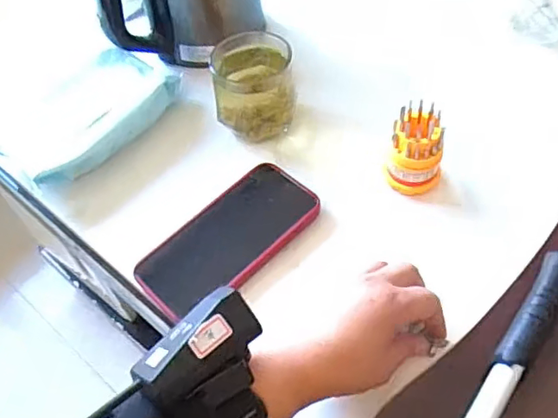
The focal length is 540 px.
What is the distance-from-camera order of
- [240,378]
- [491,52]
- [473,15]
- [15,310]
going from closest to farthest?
[240,378], [491,52], [473,15], [15,310]

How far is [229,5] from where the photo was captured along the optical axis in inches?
23.42

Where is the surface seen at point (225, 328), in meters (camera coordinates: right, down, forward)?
(-0.029, 0.065, 0.296)

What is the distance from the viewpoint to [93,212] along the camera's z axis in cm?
52.9

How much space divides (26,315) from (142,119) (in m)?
0.637

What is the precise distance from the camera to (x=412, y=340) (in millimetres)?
404

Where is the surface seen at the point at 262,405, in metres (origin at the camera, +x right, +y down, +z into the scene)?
(-0.010, 0.112, 0.308)

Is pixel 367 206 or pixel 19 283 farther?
pixel 19 283

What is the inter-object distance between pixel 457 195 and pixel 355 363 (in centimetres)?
21.9

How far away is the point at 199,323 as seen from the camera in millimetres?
293

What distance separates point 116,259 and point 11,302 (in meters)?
0.669

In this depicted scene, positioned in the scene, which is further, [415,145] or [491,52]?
[491,52]

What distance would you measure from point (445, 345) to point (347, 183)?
0.174 meters

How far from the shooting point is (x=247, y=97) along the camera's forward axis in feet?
1.736

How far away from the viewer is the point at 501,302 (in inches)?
16.17

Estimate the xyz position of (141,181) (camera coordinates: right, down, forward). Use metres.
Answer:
(-0.143, -0.028, 0.560)

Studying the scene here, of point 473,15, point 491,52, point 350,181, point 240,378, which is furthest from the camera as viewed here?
point 473,15

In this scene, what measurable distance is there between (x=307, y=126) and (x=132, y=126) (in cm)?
17.7

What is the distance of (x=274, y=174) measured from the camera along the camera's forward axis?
503 mm

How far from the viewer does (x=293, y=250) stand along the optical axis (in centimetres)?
46.8

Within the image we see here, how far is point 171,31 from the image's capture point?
2.018 feet

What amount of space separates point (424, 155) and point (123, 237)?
28.3 centimetres

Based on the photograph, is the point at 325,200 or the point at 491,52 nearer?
the point at 325,200
